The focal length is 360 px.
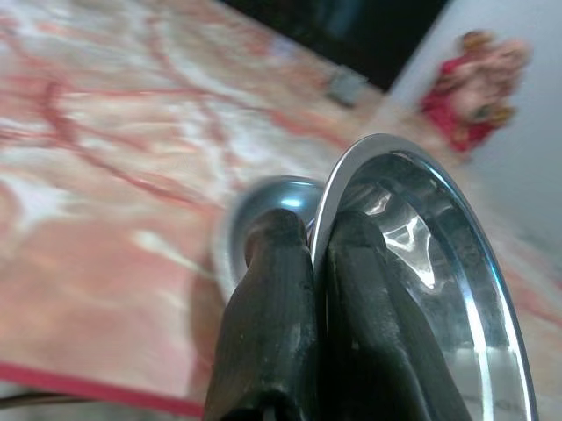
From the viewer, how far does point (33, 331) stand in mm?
154

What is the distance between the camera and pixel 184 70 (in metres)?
0.43

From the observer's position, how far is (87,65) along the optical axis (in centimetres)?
33.5

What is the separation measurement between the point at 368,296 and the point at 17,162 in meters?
0.24

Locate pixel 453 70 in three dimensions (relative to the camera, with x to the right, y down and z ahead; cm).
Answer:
(51.4, -42.4, 109.1)

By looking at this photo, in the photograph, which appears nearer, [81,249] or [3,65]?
[81,249]

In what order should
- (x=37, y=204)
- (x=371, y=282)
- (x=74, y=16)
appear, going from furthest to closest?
(x=74, y=16) > (x=37, y=204) > (x=371, y=282)

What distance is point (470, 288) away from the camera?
0.18 meters

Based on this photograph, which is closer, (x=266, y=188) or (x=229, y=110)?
(x=266, y=188)

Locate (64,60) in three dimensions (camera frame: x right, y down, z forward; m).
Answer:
(-0.202, -0.136, 0.324)

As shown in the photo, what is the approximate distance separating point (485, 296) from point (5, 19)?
1.469 ft

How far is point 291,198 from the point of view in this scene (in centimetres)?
27.8

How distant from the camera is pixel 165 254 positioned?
8.47 inches

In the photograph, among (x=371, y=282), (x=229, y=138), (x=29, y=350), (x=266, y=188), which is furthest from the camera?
(x=229, y=138)

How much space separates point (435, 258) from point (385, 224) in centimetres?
3.8

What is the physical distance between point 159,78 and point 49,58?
3.95 inches

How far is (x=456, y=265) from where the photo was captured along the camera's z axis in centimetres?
18.6

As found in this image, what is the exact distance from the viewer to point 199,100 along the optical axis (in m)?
0.39

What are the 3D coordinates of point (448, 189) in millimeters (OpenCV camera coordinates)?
(77, -9, 168)

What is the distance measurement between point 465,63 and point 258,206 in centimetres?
109.0

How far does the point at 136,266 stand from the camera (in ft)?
0.66

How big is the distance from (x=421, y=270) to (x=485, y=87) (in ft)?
3.80
